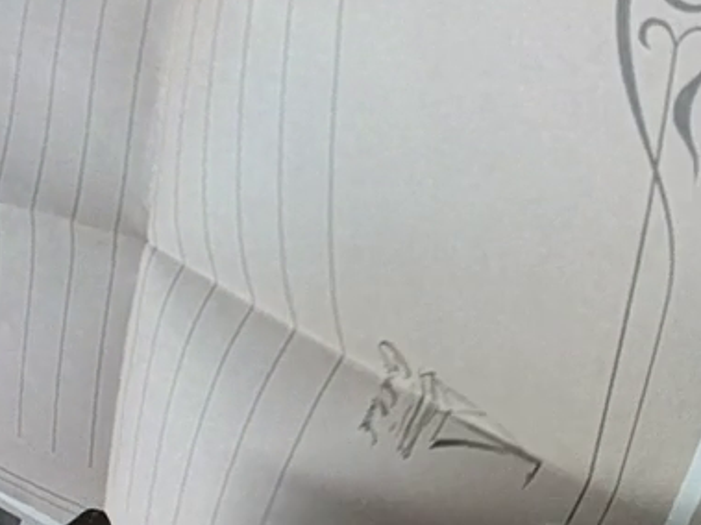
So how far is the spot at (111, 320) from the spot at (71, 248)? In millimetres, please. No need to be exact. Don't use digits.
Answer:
twenty-three millimetres
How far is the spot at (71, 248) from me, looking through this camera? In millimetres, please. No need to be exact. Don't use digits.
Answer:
one hundred sixty-four millimetres
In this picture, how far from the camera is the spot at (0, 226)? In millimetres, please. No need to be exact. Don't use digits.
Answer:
one hundred sixty-four millimetres
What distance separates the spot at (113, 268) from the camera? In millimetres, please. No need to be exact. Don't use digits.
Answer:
one hundred sixty-three millimetres
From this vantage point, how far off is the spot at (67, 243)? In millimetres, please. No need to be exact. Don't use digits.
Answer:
one hundred sixty-four millimetres
